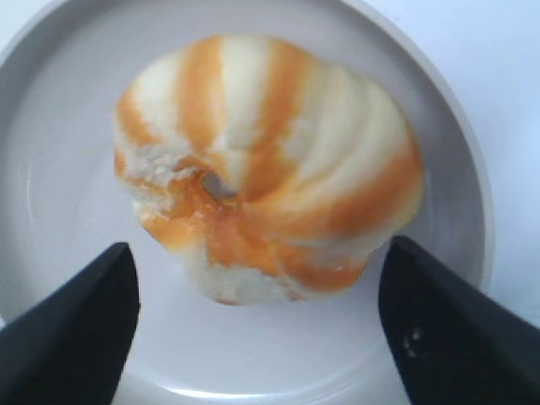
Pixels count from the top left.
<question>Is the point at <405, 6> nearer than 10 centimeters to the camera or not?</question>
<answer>no</answer>
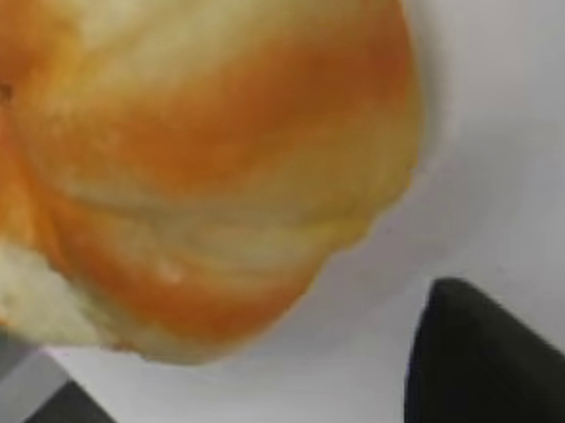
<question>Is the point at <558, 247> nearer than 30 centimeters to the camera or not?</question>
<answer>yes</answer>
